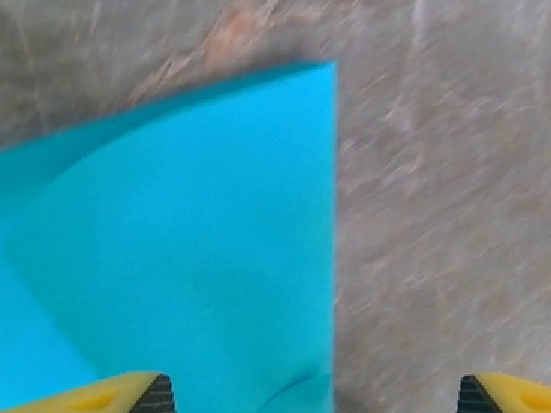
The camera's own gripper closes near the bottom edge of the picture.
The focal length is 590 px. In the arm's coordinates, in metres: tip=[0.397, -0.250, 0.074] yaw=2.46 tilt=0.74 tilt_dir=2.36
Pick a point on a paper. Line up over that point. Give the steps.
Paper: pixel (156, 237)
Going straight down, the gripper lands at: (142, 243)
Offset right in the image ≈ 0.004 m
Offset up in the image ≈ 0.000 m
Image right, in the arm's axes = (cos(yaw), sin(yaw)) = (cos(2.46), sin(2.46)) = (-0.777, 0.630)
Image up, in the arm's axes = (-sin(yaw), cos(yaw)) = (-0.630, -0.777)
Move = offset right × image right + offset up × image up = 0.004 × (-0.777, 0.630) + 0.000 × (-0.630, -0.777) = (-0.003, 0.003) m
Target = tip + move = (0.397, -0.250) + (-0.003, 0.003) = (0.394, -0.247) m
Length of the move = √((-0.003)² + 0.003²) = 0.004 m
Already lined up (within 0.02 m)? 0.004 < 0.02, so yes
